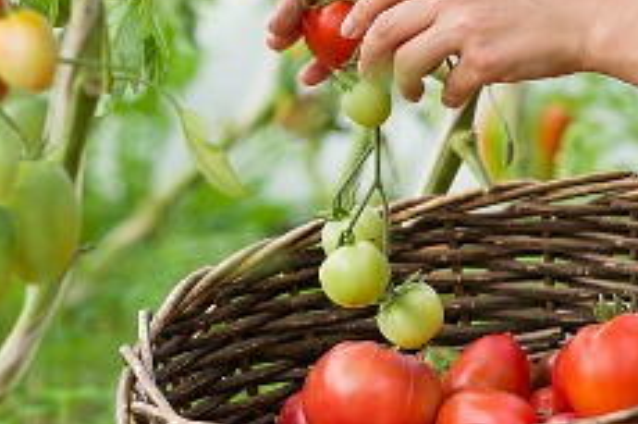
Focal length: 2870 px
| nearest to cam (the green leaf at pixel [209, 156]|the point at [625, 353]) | green leaf at pixel [209, 156] |
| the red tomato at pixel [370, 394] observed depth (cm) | 174 |
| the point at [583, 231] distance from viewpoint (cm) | 191 |
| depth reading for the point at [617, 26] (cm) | 169 |
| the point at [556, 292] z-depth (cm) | 193 |
